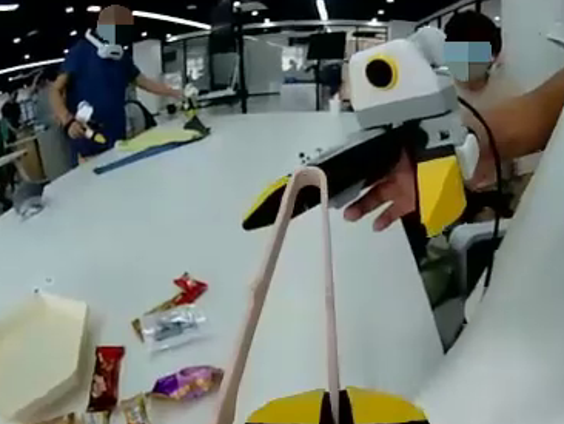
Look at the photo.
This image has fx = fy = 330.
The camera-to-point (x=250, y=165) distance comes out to 91.3 cm.
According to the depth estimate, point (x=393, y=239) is 50.6 cm from the camera.
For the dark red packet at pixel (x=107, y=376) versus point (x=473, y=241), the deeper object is point (x=473, y=241).
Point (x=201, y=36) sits 527.7 cm from the camera.
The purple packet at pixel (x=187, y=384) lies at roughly 26.2 cm from the camera.
